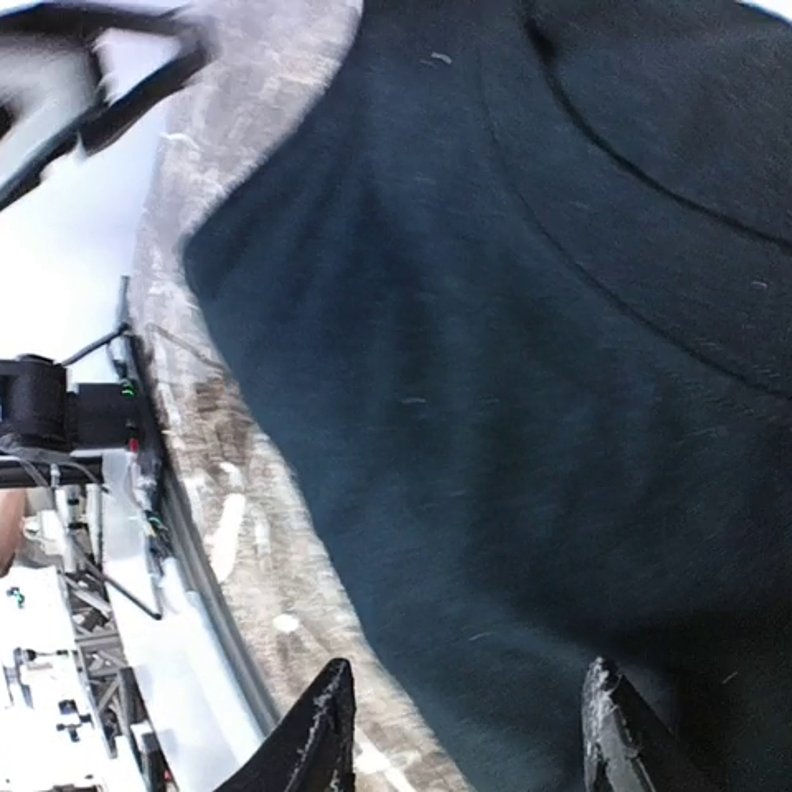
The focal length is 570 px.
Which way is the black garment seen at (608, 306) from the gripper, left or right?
Pretty sure it's right.
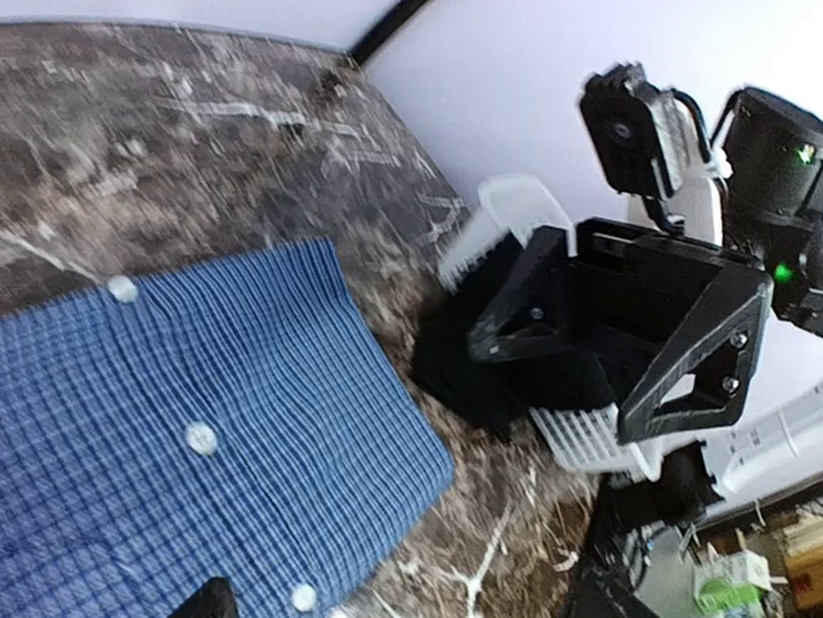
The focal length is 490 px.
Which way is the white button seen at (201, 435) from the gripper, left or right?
Pretty sure it's left.
